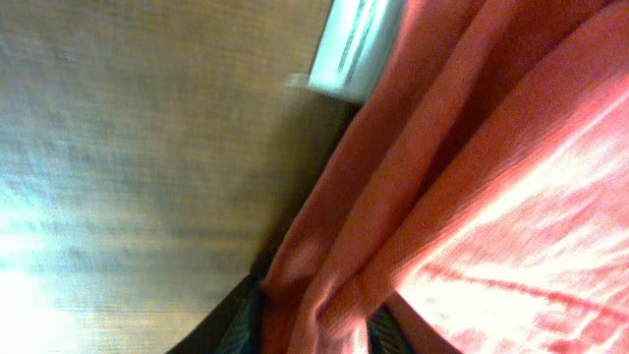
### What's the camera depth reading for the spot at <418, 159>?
About 0.083 m.

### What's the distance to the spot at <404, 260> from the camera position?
About 0.083 m.

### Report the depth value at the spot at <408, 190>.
About 0.084 m.

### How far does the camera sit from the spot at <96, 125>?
About 0.072 m.

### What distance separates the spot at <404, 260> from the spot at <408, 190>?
About 0.018 m.

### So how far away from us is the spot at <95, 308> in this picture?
About 0.090 m.

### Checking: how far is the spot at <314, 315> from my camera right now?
About 0.088 m.

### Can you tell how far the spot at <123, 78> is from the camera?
About 0.070 m.

